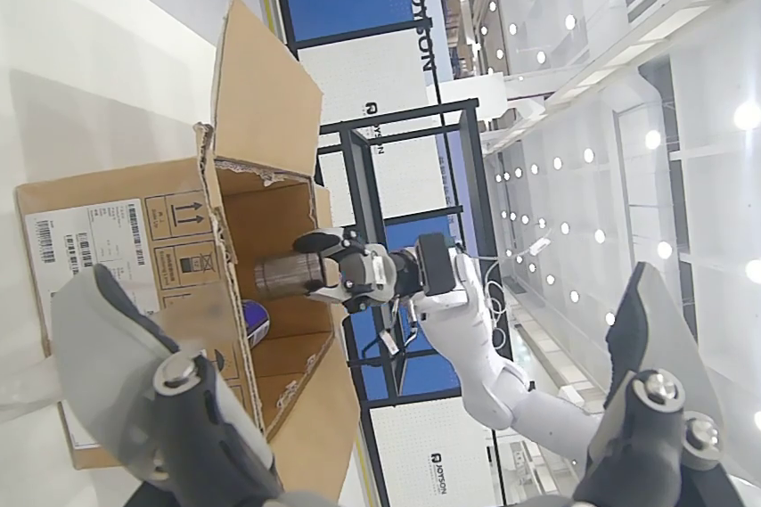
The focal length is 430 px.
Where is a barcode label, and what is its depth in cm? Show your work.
Position in the image: (43, 227)
Edge pixels: (43, 220), (48, 263)
Apparent size = sqrt((48 - 43)^2 + (263 - 220)^2) = 43 px
True size ≈ 3.3 cm
Distance = focal length * true size / apparent size = 430 * 3.3 / 43 = 33.0 cm
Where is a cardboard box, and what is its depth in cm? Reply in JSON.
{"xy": [181, 233], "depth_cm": 31.4}
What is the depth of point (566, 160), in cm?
643.6
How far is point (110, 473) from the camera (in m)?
0.365
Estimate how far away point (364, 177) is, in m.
1.251
